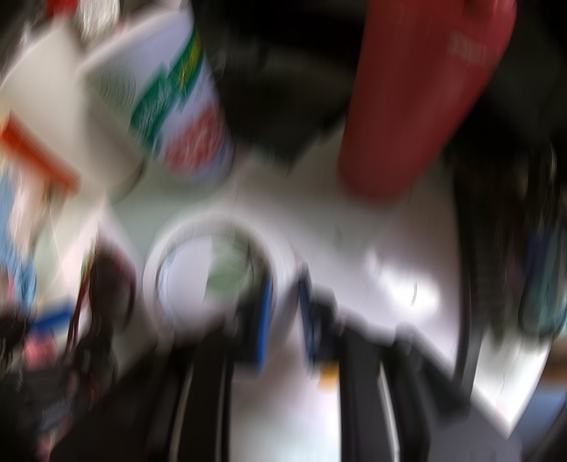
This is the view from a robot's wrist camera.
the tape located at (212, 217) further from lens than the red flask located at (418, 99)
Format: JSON {"value": true}
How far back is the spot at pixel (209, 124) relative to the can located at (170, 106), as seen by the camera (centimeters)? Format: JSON {"value_cm": 2.9}
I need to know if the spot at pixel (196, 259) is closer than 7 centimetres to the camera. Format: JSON {"value": false}
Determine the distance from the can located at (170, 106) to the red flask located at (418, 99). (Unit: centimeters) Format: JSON {"value_cm": 10.7}
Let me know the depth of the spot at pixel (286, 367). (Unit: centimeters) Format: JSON {"value_cm": 11.2}
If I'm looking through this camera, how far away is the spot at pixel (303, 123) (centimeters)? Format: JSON {"value_cm": 15.8}
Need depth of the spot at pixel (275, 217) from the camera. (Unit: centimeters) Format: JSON {"value_cm": 14.4}
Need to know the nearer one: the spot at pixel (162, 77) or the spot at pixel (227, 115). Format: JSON {"value": "spot at pixel (162, 77)"}
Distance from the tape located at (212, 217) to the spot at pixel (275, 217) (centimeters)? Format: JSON {"value_cm": 4.2}
